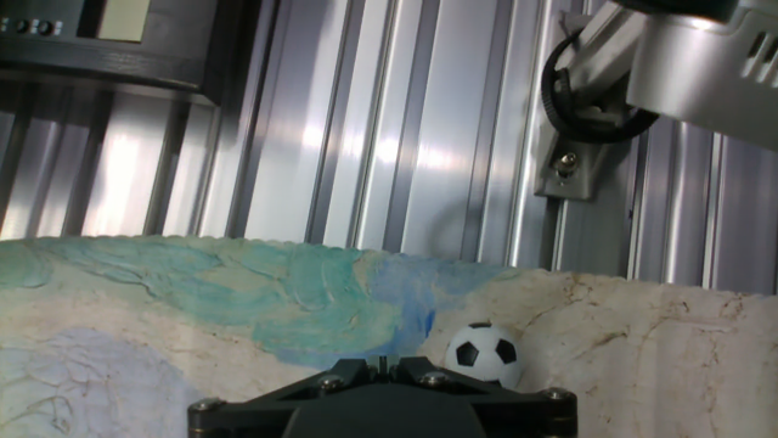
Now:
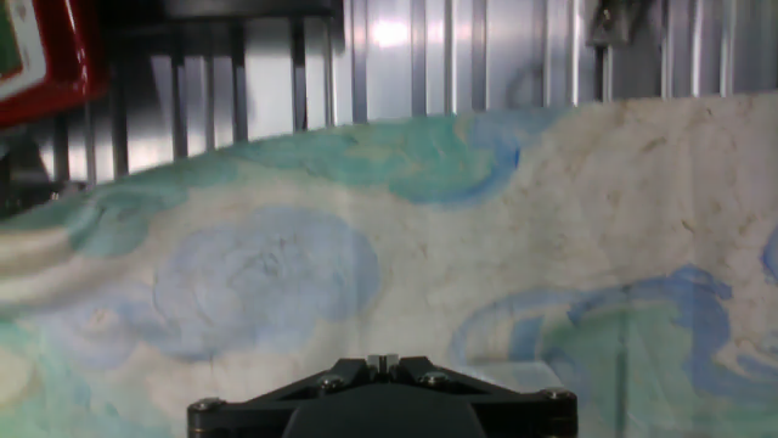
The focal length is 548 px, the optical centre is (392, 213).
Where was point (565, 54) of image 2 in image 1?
[509, 199]
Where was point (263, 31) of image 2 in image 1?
[137, 104]
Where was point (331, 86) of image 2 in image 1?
[207, 187]
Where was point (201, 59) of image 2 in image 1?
[52, 123]
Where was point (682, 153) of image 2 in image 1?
[646, 355]
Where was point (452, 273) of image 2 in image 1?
out of view
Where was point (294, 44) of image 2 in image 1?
[173, 129]
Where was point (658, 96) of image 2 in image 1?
[622, 275]
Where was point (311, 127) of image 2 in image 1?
[168, 234]
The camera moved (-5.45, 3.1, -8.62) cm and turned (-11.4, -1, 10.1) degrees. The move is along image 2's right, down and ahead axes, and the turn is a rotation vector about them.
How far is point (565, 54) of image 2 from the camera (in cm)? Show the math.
Match in image 1: (509, 199)
Lens distortion: small
Without the rotation = (509, 199) rotated by (11.4, 1, -10.1) degrees = (508, 66)
Disparity in x = 508 - 565 = -57 px
Pixels from centre = 508 - 392 = 116 px
Depth = (focal length * move right - pixels from centre * move ahead) / disparity = (548 * (-5.45) - 116 * (-8.62)) / (-57) = (-2986.6 - (-999.92)) / (-57) = -1986.68 / (-57) = 34.9 cm
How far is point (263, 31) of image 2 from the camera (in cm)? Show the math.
Match in image 1: (137, 104)
Lens distortion: small
Without the rotation = (137, 104) rotated by (11.4, 1, -10.1) degrees = (110, 36)
Disparity in x = 110 - 263 = -153 px
Pixels from centre = 110 - 392 = -282 px
Depth = (focal length * move right - pixels from centre * move ahead) / disparity = (548 * (-5.45) - (-282) * (-8.62)) / (-153) = (-2986.6 - 2430.84) / (-153) = -5417.44 / (-153) = 35.4 cm
